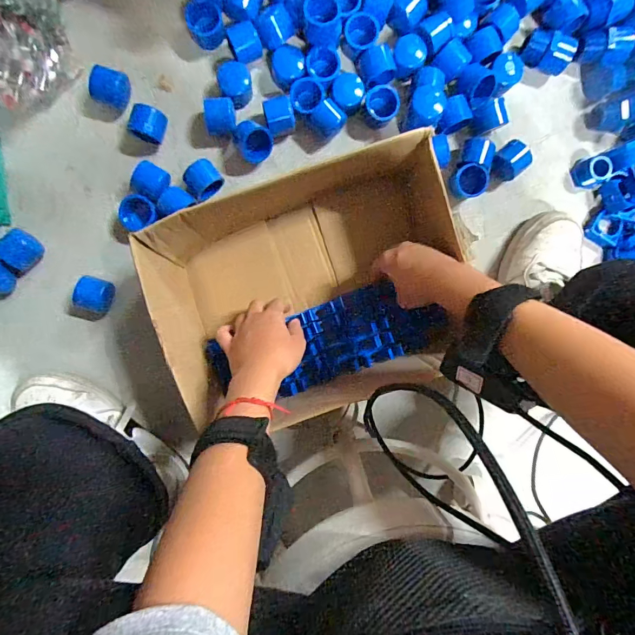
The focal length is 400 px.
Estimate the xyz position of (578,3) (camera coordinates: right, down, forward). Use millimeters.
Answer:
(295, -355, 451)

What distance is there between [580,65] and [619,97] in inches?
2.41

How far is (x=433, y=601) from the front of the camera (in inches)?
10.14

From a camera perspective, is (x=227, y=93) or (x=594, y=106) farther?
(x=594, y=106)

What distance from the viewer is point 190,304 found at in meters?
0.455

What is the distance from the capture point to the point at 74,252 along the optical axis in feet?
1.592

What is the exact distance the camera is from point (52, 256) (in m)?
0.472

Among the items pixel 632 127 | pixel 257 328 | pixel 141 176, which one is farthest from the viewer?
pixel 632 127

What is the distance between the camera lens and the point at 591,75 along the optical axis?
484mm

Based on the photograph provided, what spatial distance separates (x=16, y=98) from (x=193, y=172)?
181 mm

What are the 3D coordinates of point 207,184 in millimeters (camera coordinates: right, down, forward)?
(-124, -149, 449)

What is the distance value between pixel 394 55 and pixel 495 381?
38.0cm

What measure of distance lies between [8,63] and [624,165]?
688mm

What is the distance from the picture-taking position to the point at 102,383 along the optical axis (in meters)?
0.477

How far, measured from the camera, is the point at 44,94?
1.381 ft

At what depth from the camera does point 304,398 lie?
46.4 cm

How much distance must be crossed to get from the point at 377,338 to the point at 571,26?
42.2 centimetres

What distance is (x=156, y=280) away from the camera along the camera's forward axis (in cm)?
37.9

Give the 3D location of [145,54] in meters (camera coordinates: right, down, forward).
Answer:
(-0.194, -0.297, 0.451)

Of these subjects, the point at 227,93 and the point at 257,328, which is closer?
the point at 257,328

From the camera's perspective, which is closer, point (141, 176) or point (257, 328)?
point (257, 328)

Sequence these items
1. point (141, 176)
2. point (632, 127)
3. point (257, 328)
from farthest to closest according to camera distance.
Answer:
point (632, 127), point (141, 176), point (257, 328)

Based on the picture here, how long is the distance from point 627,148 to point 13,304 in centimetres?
76.0
